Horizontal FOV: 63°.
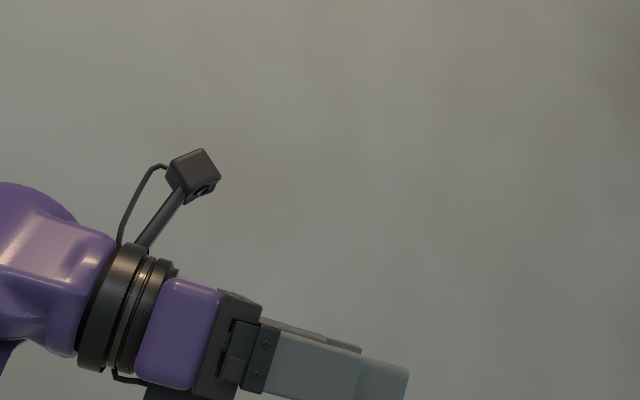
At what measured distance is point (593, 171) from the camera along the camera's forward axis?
0.81 metres

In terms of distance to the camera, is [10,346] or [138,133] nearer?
[10,346]

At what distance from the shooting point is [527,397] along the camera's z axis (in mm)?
705

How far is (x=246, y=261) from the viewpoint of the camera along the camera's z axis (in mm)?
599

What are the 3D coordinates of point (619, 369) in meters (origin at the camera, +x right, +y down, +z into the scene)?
(0.442, 0.250, 0.769)

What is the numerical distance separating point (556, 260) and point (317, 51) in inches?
17.92

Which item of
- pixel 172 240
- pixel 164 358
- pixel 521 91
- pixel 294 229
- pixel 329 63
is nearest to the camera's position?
pixel 164 358

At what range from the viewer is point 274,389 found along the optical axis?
25.0 centimetres

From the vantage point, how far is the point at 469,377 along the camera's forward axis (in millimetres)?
678

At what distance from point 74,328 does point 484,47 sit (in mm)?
699

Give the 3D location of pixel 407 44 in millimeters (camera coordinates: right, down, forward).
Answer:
(122, -217, 727)

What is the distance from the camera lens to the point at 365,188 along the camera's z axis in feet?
2.19

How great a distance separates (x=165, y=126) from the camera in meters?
0.59

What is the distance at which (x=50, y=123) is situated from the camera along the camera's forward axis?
549 mm

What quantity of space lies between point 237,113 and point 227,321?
1.339 feet

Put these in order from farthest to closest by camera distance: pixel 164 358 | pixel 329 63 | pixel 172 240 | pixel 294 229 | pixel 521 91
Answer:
pixel 521 91 > pixel 329 63 > pixel 294 229 > pixel 172 240 > pixel 164 358

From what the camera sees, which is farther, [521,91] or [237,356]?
[521,91]

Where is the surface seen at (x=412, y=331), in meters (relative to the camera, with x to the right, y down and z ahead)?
(0.117, 0.167, 0.660)

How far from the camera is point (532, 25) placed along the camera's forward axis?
817 mm

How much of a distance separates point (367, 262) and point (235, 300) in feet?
1.35

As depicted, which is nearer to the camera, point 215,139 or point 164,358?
point 164,358

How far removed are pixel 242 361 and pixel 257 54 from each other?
1.555 feet

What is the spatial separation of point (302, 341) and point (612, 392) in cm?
69.5
